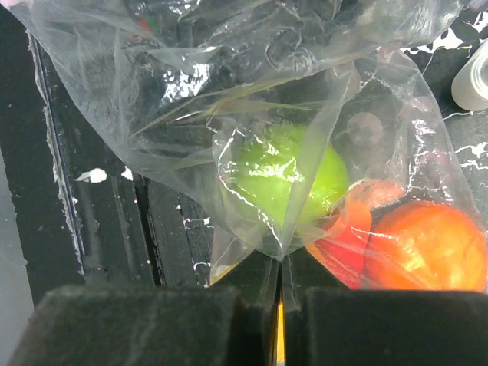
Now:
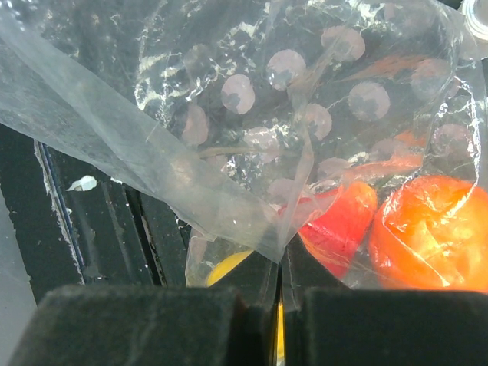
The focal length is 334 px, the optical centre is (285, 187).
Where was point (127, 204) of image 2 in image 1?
[135, 200]
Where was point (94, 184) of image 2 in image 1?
[104, 177]
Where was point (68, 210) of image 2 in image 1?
[74, 200]
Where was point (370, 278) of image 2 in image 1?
hidden
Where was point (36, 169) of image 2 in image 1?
[45, 156]
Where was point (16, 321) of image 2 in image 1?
[6, 303]
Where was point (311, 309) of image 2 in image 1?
on the gripper
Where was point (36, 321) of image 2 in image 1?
on the gripper
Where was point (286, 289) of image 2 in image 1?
on the gripper
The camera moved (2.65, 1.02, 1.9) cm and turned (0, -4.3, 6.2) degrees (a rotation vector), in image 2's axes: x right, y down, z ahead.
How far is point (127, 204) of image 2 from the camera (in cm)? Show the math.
Same point in image 1: (135, 200)
Lens distortion: small
With the camera's turn undone = (135, 200) rotated by (0, 4.3, -6.2) degrees = (166, 214)
Shift in x = 166 - 127 = 39 px
Pixels from centre = 166 - 285 = -119 px
Depth = (focal length * move right - pixels from centre * move ahead) / shift = (334 * 2.65 - (-119) * 1.9) / 39 = (885.1 - (-226.1)) / 39 = 1111.2 / 39 = 28.5 cm
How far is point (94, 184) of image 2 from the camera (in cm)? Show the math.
Same point in image 1: (104, 177)
Lens distortion: small
With the camera's turn undone = (104, 177) rotated by (0, 4.3, -6.2) degrees = (135, 195)
Shift in x = 135 - 94 = 41 px
Pixels from centre = 135 - 285 = -150 px
Depth = (focal length * move right - pixels from centre * move ahead) / shift = (334 * 2.65 - (-150) * 1.9) / 41 = (885.1 - (-285)) / 41 = 1170.1 / 41 = 28.5 cm
